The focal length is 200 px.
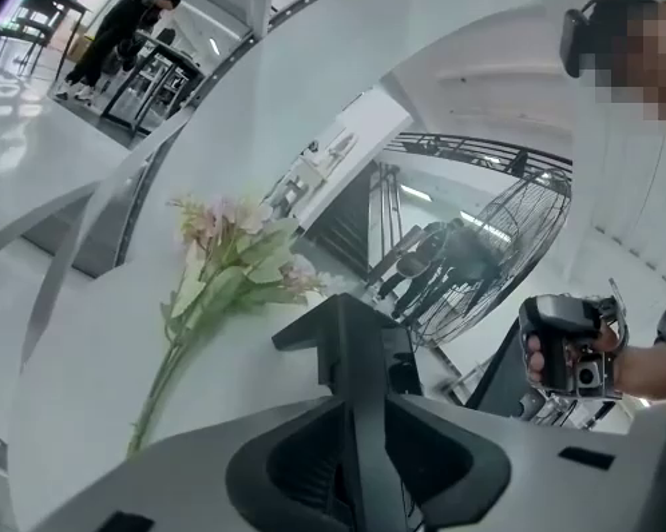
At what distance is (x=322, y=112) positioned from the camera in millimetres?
364

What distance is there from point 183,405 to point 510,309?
348.2cm

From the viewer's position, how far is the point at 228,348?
15.4cm

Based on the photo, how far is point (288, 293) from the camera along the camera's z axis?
204 mm

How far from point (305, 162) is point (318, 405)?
2782 millimetres

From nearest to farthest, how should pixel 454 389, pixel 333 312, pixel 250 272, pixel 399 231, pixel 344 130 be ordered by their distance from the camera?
1. pixel 333 312
2. pixel 250 272
3. pixel 454 389
4. pixel 344 130
5. pixel 399 231

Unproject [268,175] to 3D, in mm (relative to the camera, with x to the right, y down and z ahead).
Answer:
(-131, -182, 396)

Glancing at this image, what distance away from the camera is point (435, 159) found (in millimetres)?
3407

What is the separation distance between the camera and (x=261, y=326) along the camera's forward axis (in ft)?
0.65

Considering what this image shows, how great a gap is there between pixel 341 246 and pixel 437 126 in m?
3.76

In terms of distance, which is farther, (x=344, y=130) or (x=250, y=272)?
(x=344, y=130)

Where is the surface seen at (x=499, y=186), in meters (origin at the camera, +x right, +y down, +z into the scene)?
(2.336, -1.239, 2.304)

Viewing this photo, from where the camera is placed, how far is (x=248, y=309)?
203mm

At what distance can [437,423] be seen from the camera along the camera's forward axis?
5.8 centimetres

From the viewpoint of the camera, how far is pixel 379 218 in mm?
3749

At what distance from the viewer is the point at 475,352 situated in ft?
7.59

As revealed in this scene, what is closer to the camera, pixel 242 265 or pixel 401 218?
pixel 242 265

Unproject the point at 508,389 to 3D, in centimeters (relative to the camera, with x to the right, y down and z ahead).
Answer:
(52.1, 35.9, 40.0)

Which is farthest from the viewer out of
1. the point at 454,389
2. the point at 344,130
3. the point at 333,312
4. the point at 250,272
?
the point at 344,130

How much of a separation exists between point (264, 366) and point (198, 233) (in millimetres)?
148

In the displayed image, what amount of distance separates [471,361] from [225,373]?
3.23 m

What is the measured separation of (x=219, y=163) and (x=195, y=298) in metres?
0.33

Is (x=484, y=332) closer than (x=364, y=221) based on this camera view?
Yes
